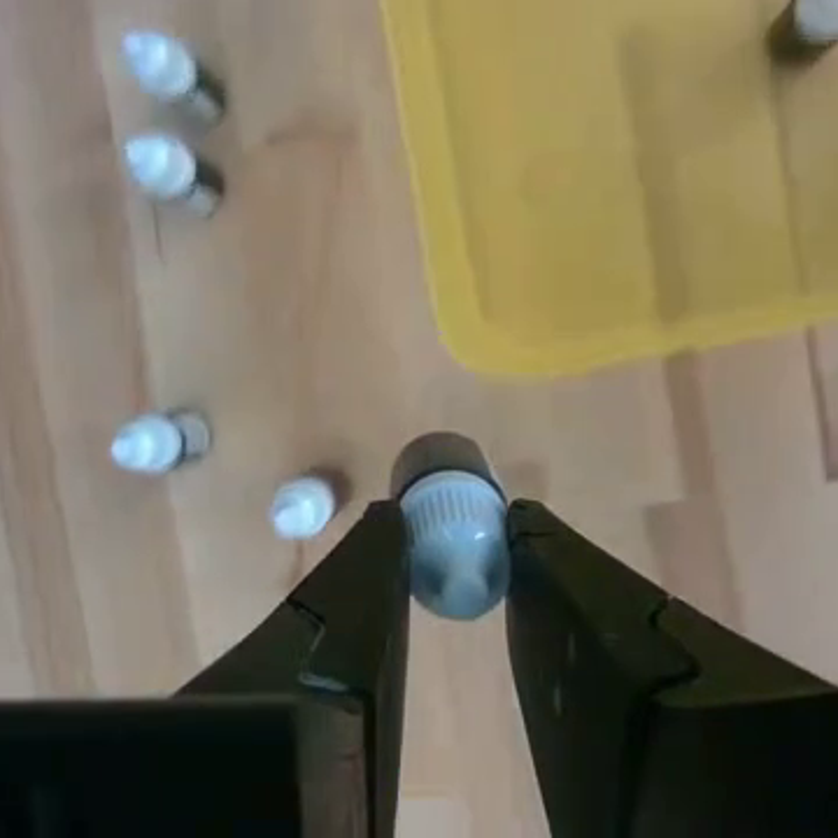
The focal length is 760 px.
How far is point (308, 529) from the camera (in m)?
0.230
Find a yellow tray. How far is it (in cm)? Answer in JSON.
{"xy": [683, 196], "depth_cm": 24.3}
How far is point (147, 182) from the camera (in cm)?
23.4
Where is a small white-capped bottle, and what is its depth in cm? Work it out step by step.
Pixel: (159, 443)
Endpoints: (147, 415), (172, 468)
Size in the image = √((172 - 147)² + (468 - 415)²) = 59 px
Physical size ≈ 1.9 cm
Depth = focal length × physical size / size in the image = 760 × 1.9 / 59 = 24.5 cm
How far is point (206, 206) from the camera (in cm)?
26.5
